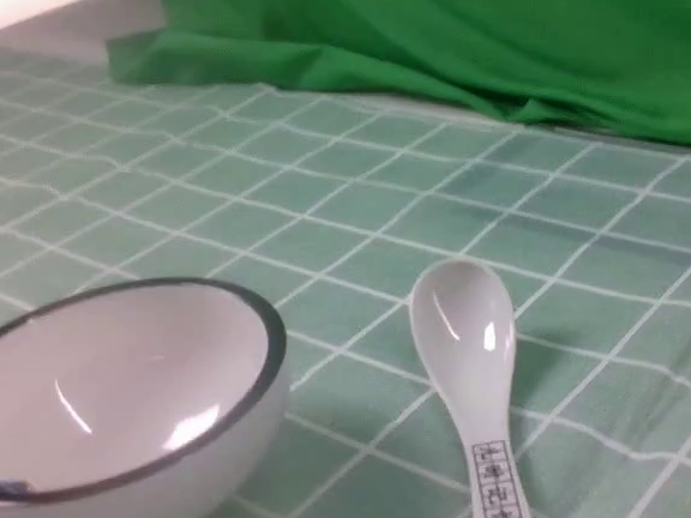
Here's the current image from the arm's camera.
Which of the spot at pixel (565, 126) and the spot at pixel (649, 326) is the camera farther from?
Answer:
the spot at pixel (565, 126)
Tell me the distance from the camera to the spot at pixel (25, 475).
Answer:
~346 millimetres
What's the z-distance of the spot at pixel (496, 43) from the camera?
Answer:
~599 millimetres
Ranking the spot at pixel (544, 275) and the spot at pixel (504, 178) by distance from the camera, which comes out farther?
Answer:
the spot at pixel (504, 178)
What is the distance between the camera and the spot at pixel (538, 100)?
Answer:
~584 millimetres
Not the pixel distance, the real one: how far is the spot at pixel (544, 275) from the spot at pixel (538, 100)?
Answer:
~168 millimetres
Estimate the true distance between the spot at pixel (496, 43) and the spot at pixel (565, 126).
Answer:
~67 millimetres
